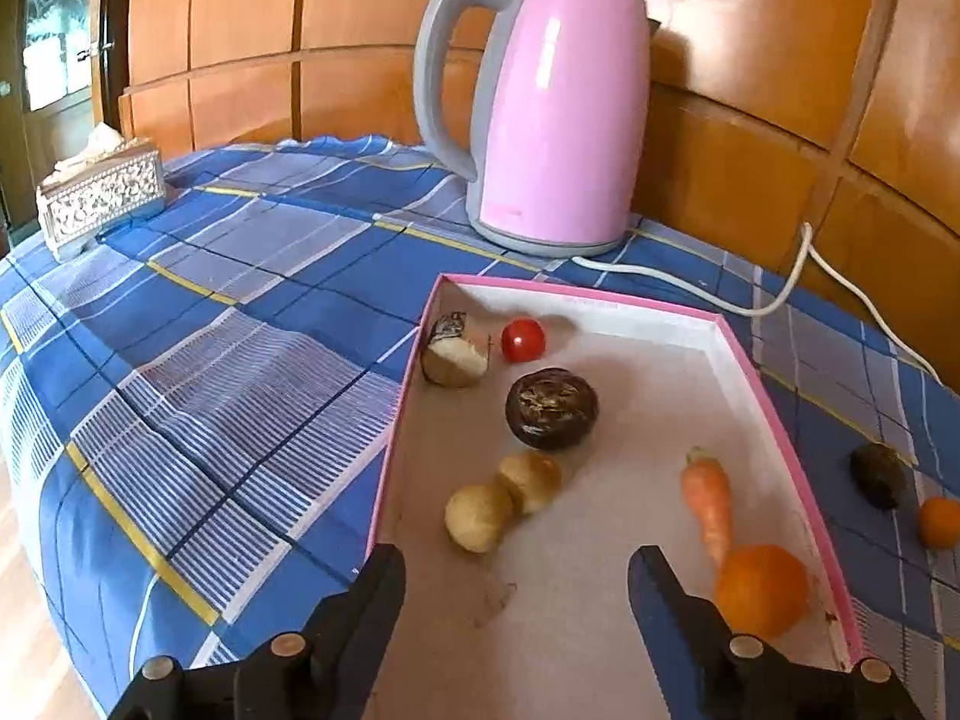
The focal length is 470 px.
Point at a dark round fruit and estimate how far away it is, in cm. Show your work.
Pixel: (551, 407)
Edge pixels: (505, 409), (598, 409)
Size in the image = 598 - 505 = 93 px
Physical size ~ 4.3 cm
Depth = focal length * physical size / size in the image = 470 * 4.3 / 93 = 21.7 cm
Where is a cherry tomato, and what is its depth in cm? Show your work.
Pixel: (523, 339)
Edge pixels: (523, 316), (523, 363)
Size in the image = 363 - 316 = 47 px
Physical size ~ 2.6 cm
Depth = focal length * physical size / size in the image = 470 * 2.6 / 47 = 26.0 cm
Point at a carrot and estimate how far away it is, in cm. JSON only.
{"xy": [709, 501], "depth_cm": 19.3}
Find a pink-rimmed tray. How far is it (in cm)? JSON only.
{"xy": [620, 406], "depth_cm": 24.6}
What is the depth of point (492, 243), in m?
0.366
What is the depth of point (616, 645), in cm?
15.8
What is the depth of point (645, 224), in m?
0.438
